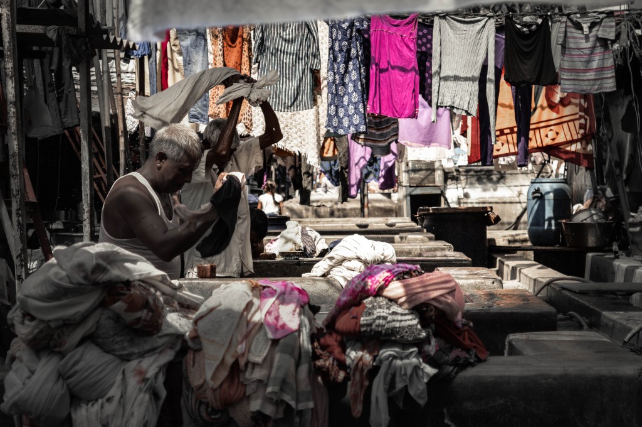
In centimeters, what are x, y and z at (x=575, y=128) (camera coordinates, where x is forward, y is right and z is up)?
(903, 384, 128)

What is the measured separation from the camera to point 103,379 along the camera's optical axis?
2.64m

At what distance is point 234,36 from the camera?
775 cm

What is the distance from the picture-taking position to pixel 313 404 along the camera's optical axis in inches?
108

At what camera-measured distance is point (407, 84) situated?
802 cm

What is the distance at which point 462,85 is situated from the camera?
316 inches

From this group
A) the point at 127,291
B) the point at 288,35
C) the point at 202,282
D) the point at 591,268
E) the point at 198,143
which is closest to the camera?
the point at 127,291

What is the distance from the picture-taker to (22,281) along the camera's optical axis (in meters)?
3.94

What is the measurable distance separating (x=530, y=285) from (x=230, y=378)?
6.01 metres

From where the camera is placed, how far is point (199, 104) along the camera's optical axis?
303 inches

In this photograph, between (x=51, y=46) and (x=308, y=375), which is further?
(x=51, y=46)

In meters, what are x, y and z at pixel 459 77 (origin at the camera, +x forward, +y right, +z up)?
(7.99, 1.85, 1.81)

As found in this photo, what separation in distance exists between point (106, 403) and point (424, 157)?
34.2ft

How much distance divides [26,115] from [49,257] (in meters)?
2.69

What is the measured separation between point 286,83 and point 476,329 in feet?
14.9

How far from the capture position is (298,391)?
2756 mm

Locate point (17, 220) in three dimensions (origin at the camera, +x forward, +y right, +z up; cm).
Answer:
(390, -198, -4)

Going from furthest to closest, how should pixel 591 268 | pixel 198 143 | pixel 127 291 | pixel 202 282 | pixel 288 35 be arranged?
1. pixel 591 268
2. pixel 288 35
3. pixel 202 282
4. pixel 198 143
5. pixel 127 291

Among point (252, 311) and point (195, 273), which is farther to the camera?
point (195, 273)

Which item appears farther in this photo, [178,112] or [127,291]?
[178,112]

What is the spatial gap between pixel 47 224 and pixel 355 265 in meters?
7.04

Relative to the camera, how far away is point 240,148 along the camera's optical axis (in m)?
5.78

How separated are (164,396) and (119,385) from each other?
0.69 feet
